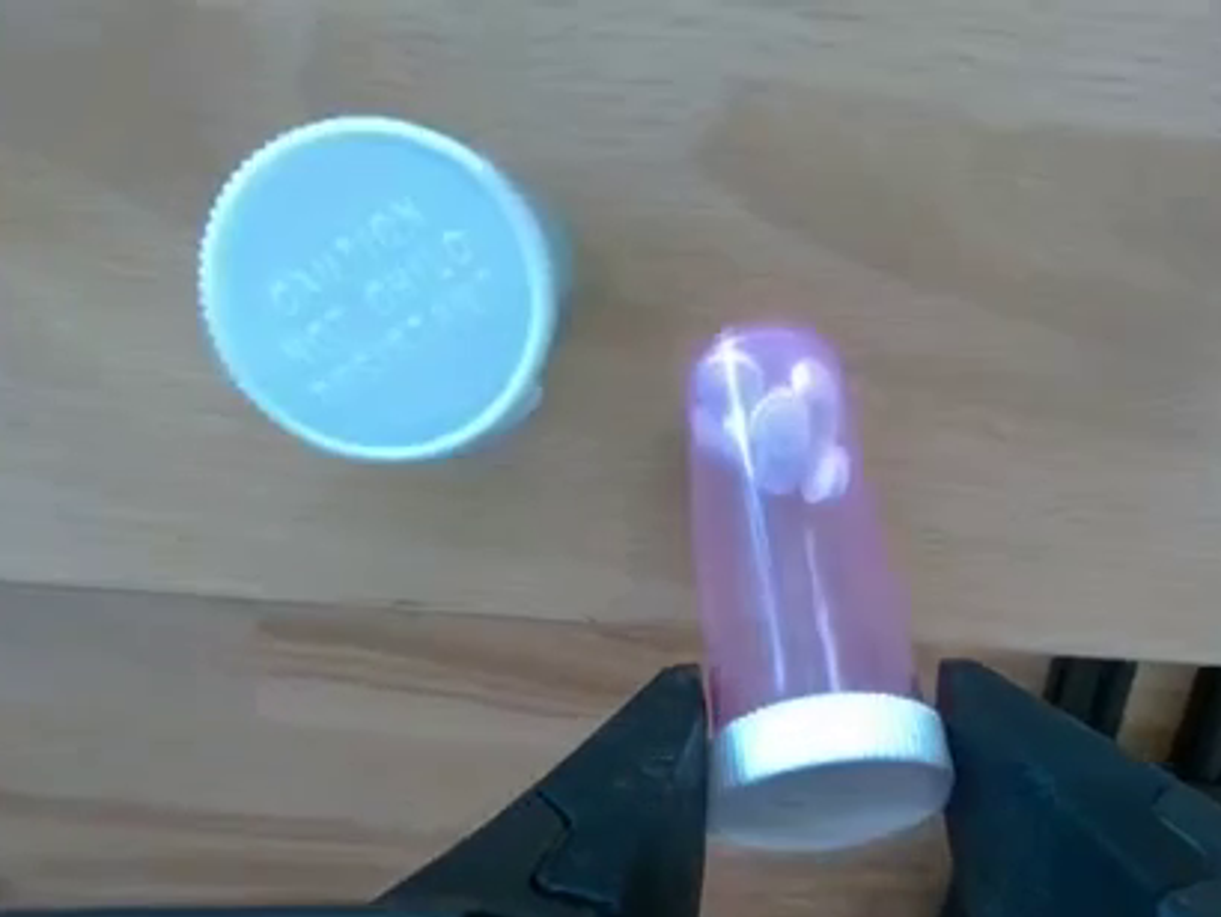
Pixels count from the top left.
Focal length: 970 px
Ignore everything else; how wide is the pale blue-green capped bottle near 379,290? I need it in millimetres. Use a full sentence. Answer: Side to side, the width of the pale blue-green capped bottle near 379,290 is about 27mm.
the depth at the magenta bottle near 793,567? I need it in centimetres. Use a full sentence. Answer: Seen from the camera, the magenta bottle near 793,567 lies at a depth of 10.7cm.
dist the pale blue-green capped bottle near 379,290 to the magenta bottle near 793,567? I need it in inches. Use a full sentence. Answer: The segment joining the pale blue-green capped bottle near 379,290 and the magenta bottle near 793,567 has a length of 2.0in.
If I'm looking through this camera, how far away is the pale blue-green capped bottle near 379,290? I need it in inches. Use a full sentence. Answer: From the lens, the pale blue-green capped bottle near 379,290 is about 2.9in away.
